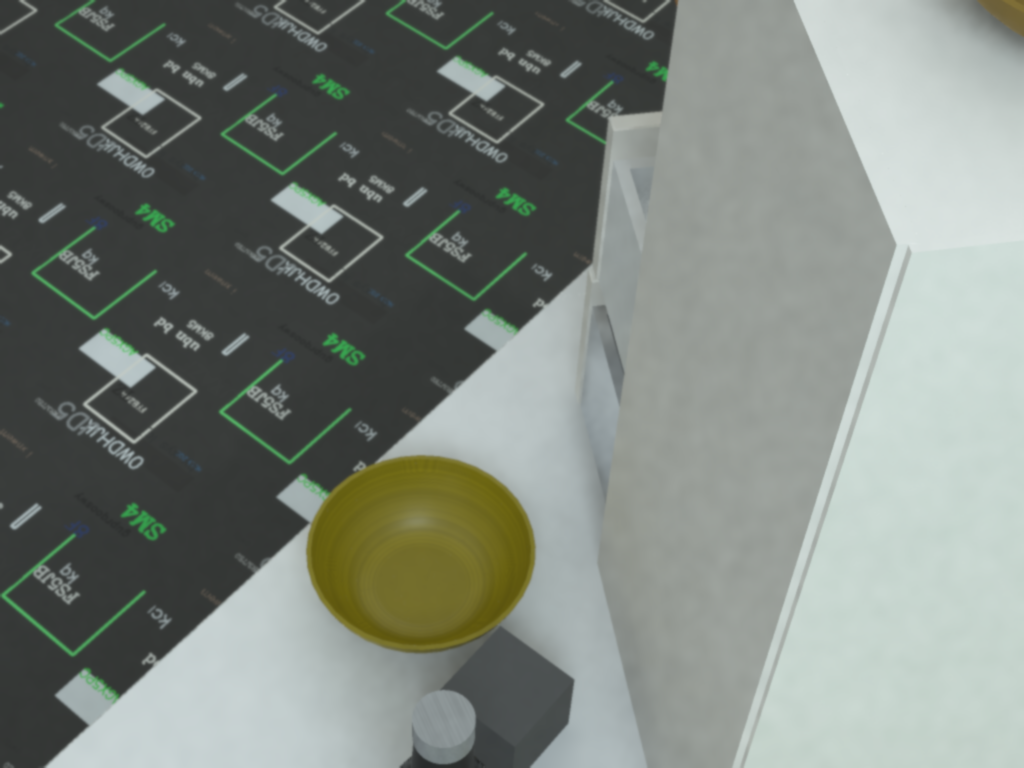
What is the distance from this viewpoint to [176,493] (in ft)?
6.215

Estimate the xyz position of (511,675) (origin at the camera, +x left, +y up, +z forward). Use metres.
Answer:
(0.000, -0.172, 1.028)

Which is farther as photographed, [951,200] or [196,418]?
[196,418]

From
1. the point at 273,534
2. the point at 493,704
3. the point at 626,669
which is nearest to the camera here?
the point at 493,704

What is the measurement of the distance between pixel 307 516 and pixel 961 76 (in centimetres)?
136.2

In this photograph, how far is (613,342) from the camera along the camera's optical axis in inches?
43.81

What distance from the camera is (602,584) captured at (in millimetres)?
1135

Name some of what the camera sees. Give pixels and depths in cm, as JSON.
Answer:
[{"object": "bowl", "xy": [420, 553], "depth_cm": 114.0}]

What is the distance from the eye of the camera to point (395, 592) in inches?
44.14

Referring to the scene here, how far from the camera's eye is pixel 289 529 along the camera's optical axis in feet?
6.140

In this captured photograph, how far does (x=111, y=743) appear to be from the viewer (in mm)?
1053

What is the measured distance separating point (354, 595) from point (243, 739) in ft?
0.380

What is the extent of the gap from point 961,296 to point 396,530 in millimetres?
631

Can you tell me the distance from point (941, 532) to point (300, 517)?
125.9 cm

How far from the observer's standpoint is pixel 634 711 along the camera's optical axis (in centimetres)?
107.7

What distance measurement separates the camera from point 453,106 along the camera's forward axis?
7.493 feet

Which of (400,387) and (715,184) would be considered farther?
(400,387)

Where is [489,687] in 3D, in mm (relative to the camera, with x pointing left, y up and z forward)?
(13, -179, 1023)
